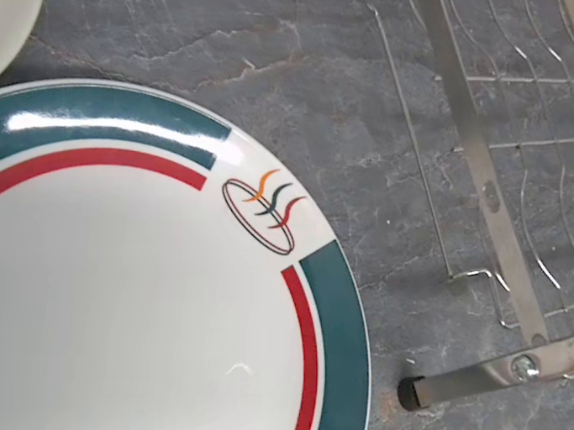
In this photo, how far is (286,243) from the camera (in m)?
0.258

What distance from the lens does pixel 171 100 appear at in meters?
0.245

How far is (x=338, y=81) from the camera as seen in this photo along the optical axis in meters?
0.328

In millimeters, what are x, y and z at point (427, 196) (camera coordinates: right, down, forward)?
(83, -9, 330)

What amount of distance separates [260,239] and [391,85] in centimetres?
14.4

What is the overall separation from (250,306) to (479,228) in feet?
0.550

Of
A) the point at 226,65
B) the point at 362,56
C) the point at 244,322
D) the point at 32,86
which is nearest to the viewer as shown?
the point at 32,86

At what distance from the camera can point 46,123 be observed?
0.222 metres

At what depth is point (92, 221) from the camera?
0.753 feet

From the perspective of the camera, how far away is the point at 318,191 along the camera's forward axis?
0.970 ft

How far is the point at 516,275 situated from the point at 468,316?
3.88 inches

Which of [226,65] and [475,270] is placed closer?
[226,65]

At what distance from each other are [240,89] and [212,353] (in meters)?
0.128

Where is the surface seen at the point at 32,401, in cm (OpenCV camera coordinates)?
(-9.0, 6.2, 19.9)

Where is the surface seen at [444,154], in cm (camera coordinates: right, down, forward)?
(9.8, -3.3, 34.9)

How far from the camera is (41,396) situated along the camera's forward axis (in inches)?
7.89

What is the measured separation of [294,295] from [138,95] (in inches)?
4.05

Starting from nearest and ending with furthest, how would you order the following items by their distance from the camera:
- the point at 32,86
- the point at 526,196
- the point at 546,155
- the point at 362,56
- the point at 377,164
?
the point at 32,86 → the point at 377,164 → the point at 362,56 → the point at 526,196 → the point at 546,155

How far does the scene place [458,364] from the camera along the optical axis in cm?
30.0

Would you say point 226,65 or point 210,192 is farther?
point 226,65

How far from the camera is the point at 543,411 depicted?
318 millimetres

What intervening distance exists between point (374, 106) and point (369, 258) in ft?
0.293

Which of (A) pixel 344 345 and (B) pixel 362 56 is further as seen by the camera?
(B) pixel 362 56
